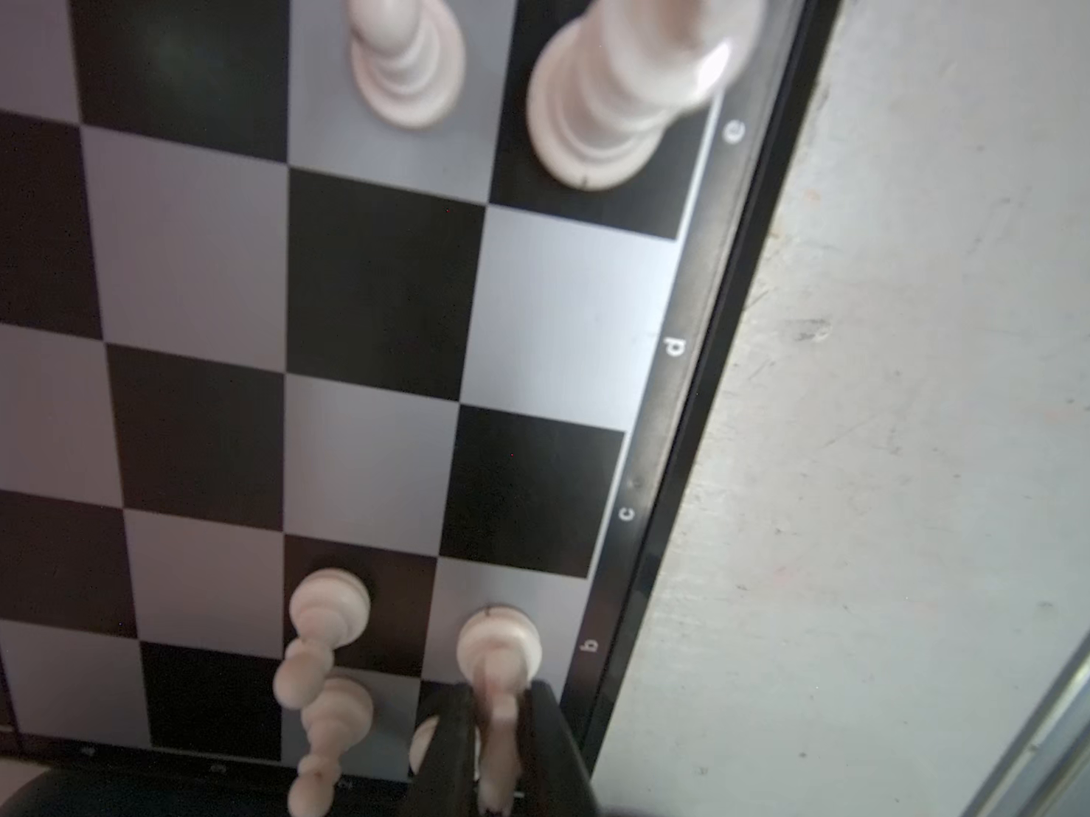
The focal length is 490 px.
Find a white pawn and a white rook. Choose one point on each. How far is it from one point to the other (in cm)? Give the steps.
White pawn: at (408, 44), depth ≈ 5.6 cm
White rook: at (644, 60), depth ≈ 4.0 cm
Gap across the image ≈ 2.6 cm
Depth gap = 5.6 - 4.0 = 1.6 cm
Straight-line distance = sqrt(gap across the image^2 + depth gap^2) = sqrt(2.6^2 + 1.6^2) = 3.1 cm
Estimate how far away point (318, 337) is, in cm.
8.7
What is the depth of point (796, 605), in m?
0.13
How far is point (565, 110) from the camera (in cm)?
6.5
